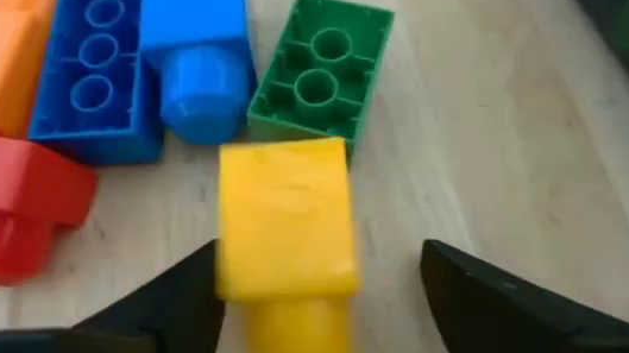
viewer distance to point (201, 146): 0.128 m
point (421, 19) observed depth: 0.147 m
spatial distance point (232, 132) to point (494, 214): 0.083 m
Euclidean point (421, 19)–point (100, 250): 0.138 m
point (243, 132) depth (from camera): 0.122 m
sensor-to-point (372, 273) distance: 0.113 m
